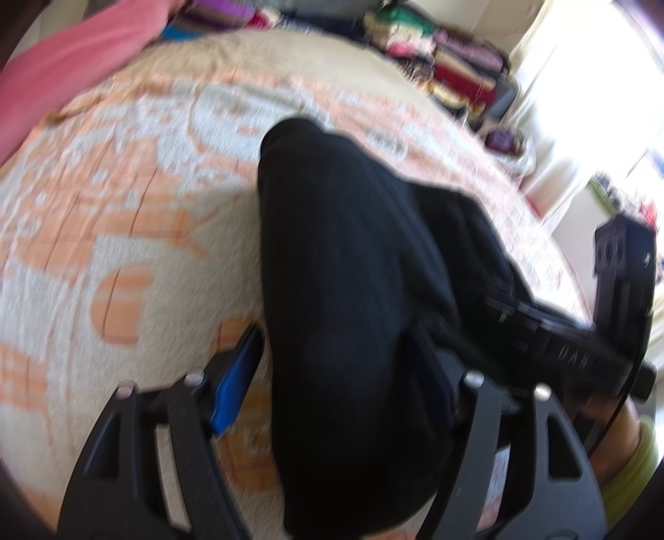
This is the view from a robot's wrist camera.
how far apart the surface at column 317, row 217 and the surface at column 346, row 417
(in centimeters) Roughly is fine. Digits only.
8
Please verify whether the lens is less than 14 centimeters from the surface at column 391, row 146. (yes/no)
No.
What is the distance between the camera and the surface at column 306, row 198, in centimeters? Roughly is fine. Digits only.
12
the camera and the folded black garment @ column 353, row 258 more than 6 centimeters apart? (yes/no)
Yes.
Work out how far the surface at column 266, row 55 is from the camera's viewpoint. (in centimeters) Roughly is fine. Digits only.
49
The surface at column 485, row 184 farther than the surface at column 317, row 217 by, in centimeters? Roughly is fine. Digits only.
27
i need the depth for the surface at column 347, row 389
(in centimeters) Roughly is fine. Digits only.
8
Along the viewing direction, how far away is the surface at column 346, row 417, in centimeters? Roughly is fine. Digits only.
8
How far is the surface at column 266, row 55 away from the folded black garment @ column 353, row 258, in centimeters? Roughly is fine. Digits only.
70
